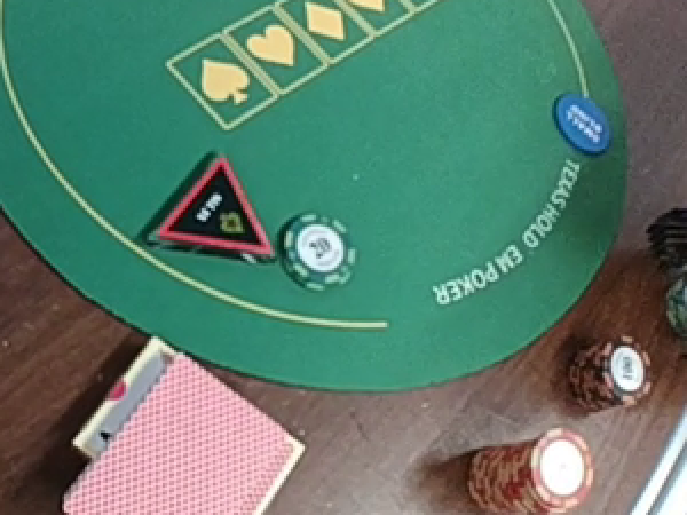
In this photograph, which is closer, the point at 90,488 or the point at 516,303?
the point at 90,488

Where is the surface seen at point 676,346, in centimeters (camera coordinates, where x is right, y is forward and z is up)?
(23.4, 50.4, -5.9)

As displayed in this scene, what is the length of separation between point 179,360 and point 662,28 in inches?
21.09

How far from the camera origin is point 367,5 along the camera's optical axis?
51.0 cm

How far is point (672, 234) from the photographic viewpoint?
423 millimetres

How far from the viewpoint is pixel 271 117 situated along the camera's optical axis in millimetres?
447

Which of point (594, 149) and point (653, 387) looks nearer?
point (653, 387)

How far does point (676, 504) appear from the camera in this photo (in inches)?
17.97

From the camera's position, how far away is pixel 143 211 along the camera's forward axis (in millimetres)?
396

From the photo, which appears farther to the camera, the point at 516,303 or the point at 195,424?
the point at 516,303

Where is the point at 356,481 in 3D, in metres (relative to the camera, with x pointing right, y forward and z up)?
(0.008, 0.387, -0.115)

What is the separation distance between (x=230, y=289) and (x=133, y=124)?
0.356ft

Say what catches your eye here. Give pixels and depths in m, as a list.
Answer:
- blue disc (582,122): 0.538 m

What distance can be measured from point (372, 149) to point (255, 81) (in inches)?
3.21

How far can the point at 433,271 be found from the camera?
1.471ft

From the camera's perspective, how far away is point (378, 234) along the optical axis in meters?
0.444

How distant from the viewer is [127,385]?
1.123 ft

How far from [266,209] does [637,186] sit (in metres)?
0.290
